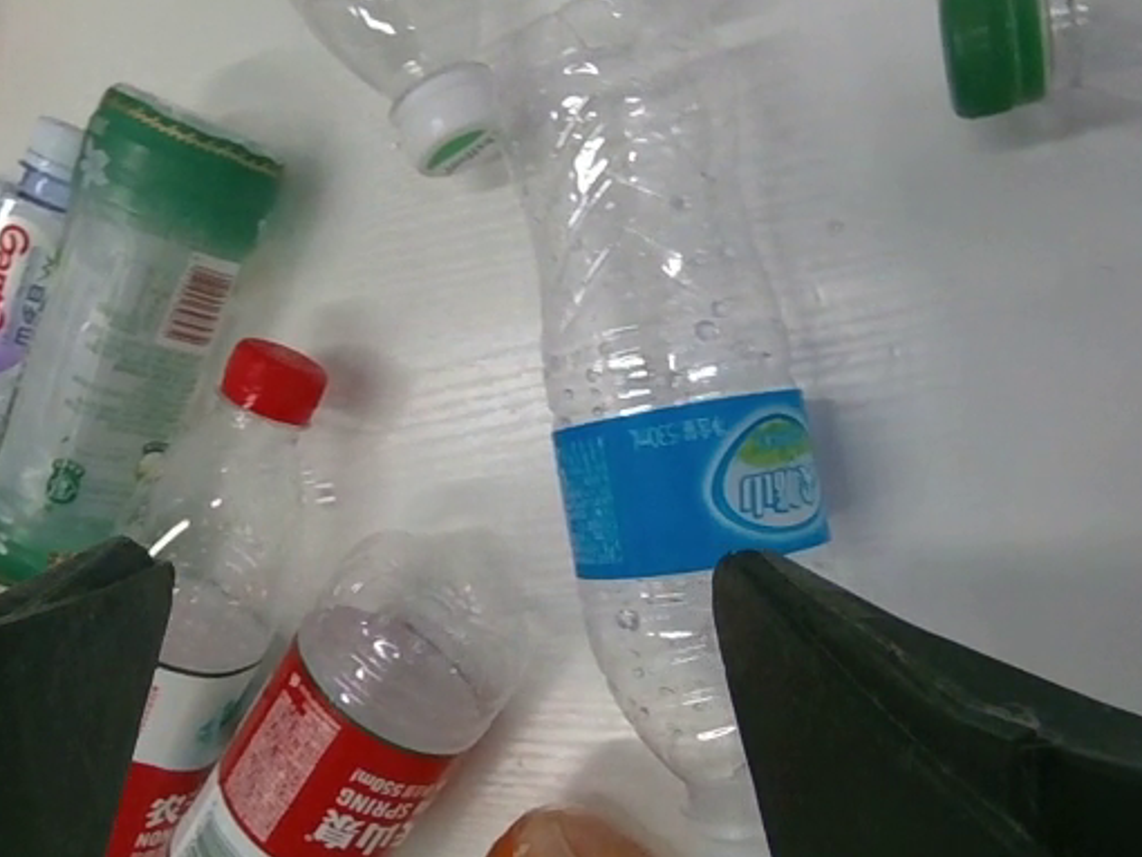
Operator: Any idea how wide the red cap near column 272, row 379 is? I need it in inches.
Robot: 1.2 in
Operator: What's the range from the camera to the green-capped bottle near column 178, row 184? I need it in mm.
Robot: 300 mm
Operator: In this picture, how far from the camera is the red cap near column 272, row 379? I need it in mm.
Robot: 300 mm
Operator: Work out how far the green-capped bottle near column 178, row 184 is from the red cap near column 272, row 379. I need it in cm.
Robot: 6.7 cm
